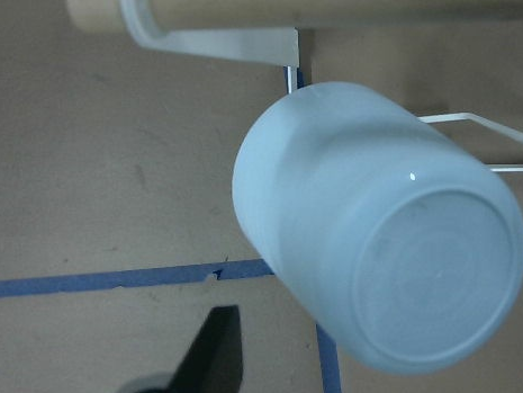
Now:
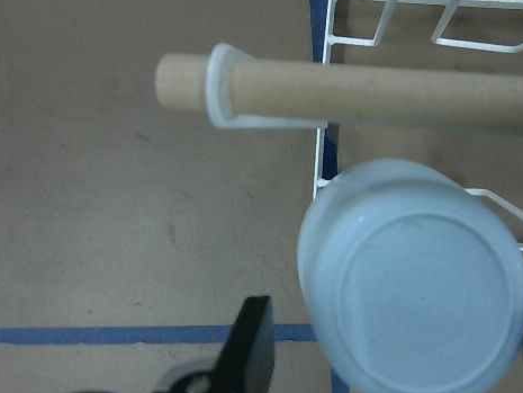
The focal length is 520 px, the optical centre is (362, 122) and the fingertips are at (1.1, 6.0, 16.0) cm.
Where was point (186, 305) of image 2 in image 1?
[162, 247]
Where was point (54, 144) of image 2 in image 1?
[11, 92]
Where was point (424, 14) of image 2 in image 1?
out of view
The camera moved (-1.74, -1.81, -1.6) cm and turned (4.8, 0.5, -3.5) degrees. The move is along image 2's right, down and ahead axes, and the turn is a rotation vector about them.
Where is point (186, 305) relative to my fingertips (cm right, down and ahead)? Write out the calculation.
Same point in image 1: (162, 247)
Lens distortion: small
With the camera's turn undone = (162, 247) rotated by (-4.8, -0.5, 3.5) degrees = (143, 282)
Parallax in x = 143 − 186 = -43 px
Pixels from centre = 143 − 362 = -219 px
Depth = (focal length × move right − pixels from centre × move ahead) / parallax = (520 × (-1.74) − (-219) × (-1.6)) / (-43) = (-904.8 − 350.4) / (-43) = -1255.2 / (-43) = 29.2 cm
Right of the camera = (x − centre x) × depth / focal length = (186 − 362) × 29.2 / 520 = -9.9 cm
Down from the camera = (y − centre y) × depth / focal length = (305 − 122) × 29.2 / 520 = 10.3 cm
From the fingertips = (right, down, depth) − fingertips = (-9.9, 10.3, 29.2) − (1.1, 6.0, 16.0) = (-11.0, 4.3, 13.2) cm
Is that point where the fingertips would close? no
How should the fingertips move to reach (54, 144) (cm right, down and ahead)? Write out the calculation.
Same point in image 1: (11, 92)
Lens distortion: small
With the camera's turn undone = (11, 92) rotated by (-4.8, -0.5, 3.5) degrees = (7, 114)
Parallax in x = 7 − 54 = -47 px
Pixels from centre = 7 − 362 = -355 px
Depth = (focal length × move right − pixels from centre × move ahead) / parallax = (520 × (-1.74) − (-355) × (-1.6)) / (-47) = (-904.8 − 568) / (-47) = -1472.8 / (-47) = 31.3 cm
Right of the camera = (x − centre x) × depth / focal length = (54 − 362) × 31.3 / 520 = -18.5 cm
Down from the camera = (y − centre y) × depth / focal length = (144 − 122) × 31.3 / 520 = 1.3 cm
From the fingertips = (right, down, depth) − fingertips = (-18.5, 1.3, 31.3) − (1.1, 6.0, 16.0) = (-19.6, -4.7, 15.3) cm
Is that point where the fingertips would close? no
